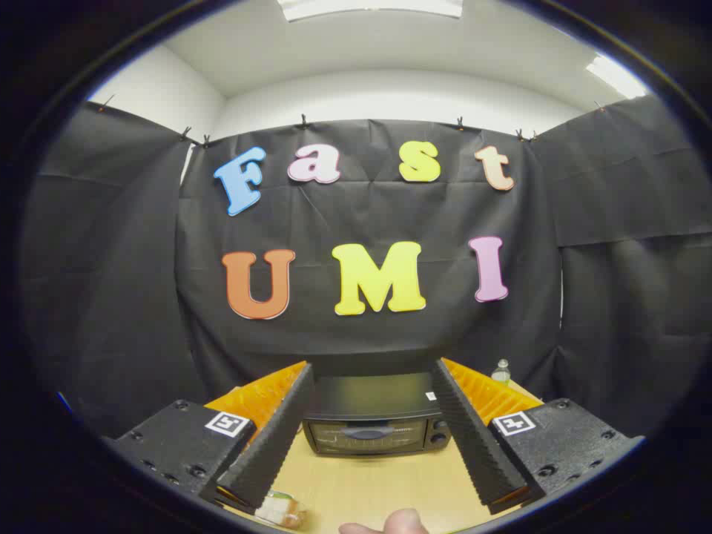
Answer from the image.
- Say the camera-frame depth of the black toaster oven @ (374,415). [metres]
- About 0.412 m
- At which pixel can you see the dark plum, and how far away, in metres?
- This photo doesn't show any dark plum.
